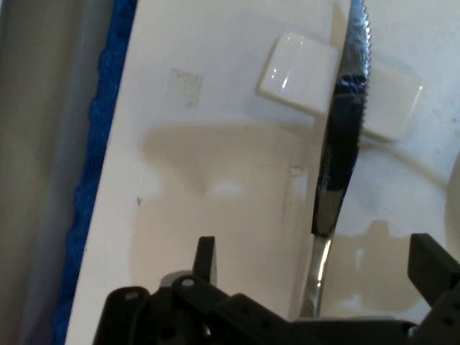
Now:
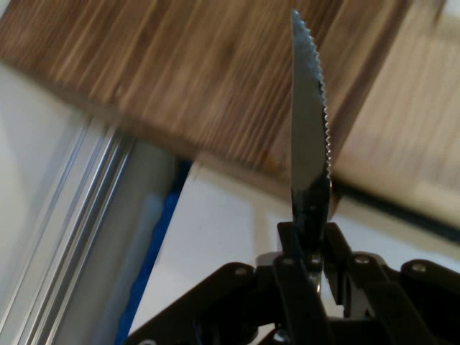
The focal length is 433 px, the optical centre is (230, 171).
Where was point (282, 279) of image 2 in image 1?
on the gripper
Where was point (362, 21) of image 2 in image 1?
out of view
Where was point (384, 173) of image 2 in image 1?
out of view
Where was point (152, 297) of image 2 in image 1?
[152, 17]
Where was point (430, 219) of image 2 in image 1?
out of view
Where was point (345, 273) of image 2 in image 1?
on the gripper
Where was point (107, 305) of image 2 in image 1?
[64, 89]
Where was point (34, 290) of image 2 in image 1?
out of view
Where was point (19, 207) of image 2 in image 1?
out of view
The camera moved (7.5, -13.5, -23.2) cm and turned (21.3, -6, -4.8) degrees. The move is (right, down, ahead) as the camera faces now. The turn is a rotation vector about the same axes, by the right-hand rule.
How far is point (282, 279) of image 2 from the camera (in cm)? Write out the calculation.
Match in image 1: it moves with the camera, so can't triangulate
Depth ≈ 12.0 cm
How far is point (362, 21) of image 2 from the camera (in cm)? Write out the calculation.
Match in image 1: out of view, so can't triangulate
Depth ≈ 35.5 cm
